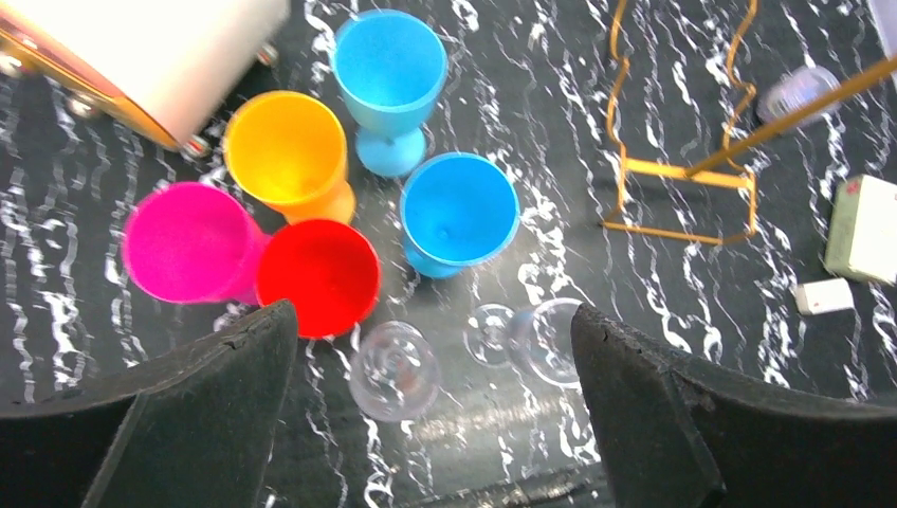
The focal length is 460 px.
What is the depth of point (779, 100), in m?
0.522
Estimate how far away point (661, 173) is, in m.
0.478
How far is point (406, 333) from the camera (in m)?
0.474
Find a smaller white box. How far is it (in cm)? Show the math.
Location: (823, 296)
Endpoints: (797, 301), (850, 292)
Span in the image = √((850 − 797)² + (301 − 292)²) = 54 px
True span ≈ 6.0 cm
Distance from the camera = focal length × true span ÷ span in the image = 460 × 6.0 ÷ 54 = 51.1 cm
